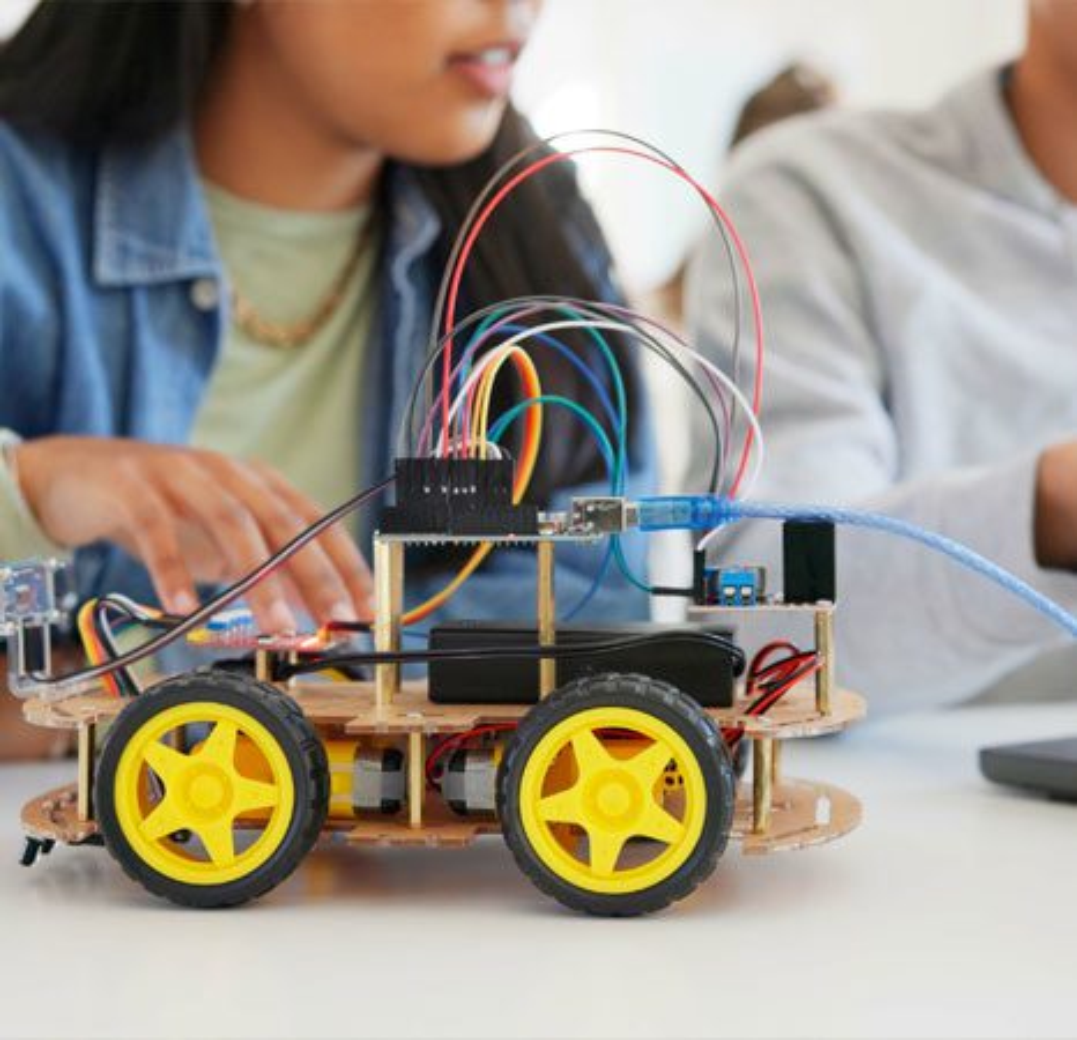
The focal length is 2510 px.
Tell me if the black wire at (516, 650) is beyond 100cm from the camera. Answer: No
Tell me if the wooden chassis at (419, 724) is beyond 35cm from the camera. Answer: Yes
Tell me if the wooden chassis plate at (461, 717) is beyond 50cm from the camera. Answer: Yes
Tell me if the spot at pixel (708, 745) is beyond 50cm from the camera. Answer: Yes
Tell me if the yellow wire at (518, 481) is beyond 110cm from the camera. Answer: No
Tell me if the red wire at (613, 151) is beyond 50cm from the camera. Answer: Yes
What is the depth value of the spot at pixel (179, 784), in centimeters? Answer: 72.7cm
